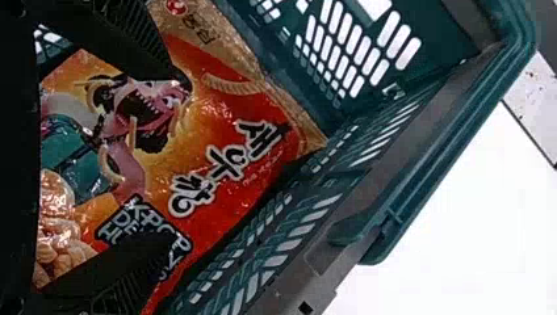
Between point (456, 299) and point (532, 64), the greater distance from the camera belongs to point (532, 64).
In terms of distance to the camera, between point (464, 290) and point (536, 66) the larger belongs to point (536, 66).
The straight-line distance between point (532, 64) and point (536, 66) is 0.03 meters.
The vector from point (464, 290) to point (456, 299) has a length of 0.02 meters.
